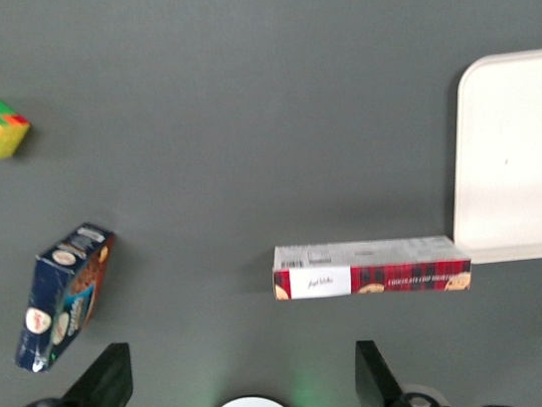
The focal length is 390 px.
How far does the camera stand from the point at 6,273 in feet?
1.82

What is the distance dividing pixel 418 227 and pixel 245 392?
37.5cm

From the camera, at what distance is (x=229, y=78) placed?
1.579 feet

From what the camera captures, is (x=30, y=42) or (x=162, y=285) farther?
(x=162, y=285)

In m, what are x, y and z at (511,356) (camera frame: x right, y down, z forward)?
(0.371, 0.236, 0.584)

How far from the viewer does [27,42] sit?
47.2 centimetres

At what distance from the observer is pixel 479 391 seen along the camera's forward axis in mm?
602

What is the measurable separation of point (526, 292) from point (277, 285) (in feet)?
1.23

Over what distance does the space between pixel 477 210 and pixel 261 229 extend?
0.971ft

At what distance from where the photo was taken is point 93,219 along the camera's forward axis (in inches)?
20.97

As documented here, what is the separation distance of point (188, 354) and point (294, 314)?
18.0cm

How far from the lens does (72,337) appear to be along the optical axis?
0.54m

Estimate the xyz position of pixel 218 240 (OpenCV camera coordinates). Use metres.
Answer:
(-0.074, 0.052, 0.539)

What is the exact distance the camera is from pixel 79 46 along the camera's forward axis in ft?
1.55

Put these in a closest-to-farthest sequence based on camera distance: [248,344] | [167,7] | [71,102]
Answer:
1. [167,7]
2. [71,102]
3. [248,344]

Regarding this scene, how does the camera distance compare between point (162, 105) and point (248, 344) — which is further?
point (248, 344)

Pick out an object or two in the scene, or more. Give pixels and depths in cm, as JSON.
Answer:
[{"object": "red cookie box", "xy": [372, 275], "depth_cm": 46.0}, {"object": "tray", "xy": [519, 154], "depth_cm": 50.2}]

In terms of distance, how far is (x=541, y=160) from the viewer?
50.4 cm
